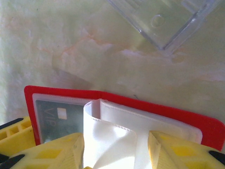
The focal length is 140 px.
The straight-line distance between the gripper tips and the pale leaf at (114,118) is 1.7cm.
